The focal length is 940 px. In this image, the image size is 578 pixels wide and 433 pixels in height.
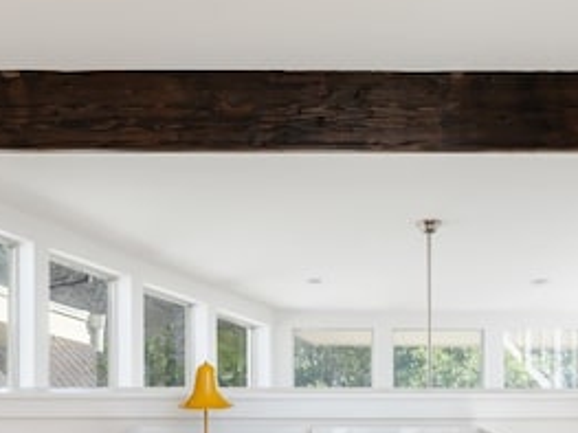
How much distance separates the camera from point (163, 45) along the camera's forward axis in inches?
126

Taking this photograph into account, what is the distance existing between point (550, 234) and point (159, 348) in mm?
3013

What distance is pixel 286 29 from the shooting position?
10.3 feet

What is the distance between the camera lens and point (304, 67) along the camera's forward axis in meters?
3.33

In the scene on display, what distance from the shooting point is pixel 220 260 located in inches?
278

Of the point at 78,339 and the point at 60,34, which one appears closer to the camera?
the point at 60,34

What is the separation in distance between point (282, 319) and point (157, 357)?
277 cm

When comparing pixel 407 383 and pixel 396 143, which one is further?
pixel 407 383

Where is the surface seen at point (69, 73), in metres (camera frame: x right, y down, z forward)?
(-0.77, -0.49, 3.32)

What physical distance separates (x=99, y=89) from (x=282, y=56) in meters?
0.65

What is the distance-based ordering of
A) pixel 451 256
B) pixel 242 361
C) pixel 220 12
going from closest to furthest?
pixel 220 12 < pixel 451 256 < pixel 242 361

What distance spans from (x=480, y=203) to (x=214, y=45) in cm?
286

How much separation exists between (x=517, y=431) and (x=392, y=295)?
582 centimetres

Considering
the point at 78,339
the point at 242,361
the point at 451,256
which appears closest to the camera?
the point at 78,339

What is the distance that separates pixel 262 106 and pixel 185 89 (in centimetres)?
28

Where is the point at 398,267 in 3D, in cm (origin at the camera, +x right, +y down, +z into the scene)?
(89, 42, 765)

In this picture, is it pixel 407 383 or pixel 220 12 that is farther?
pixel 407 383

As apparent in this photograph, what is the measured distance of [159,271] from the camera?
6.95 metres

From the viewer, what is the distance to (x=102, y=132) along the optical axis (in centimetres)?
328

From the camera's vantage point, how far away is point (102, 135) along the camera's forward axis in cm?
328

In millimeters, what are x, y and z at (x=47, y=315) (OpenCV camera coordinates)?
(-1434, 587, 5501)

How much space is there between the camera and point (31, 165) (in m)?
4.53

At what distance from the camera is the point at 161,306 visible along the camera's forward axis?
7.22 meters
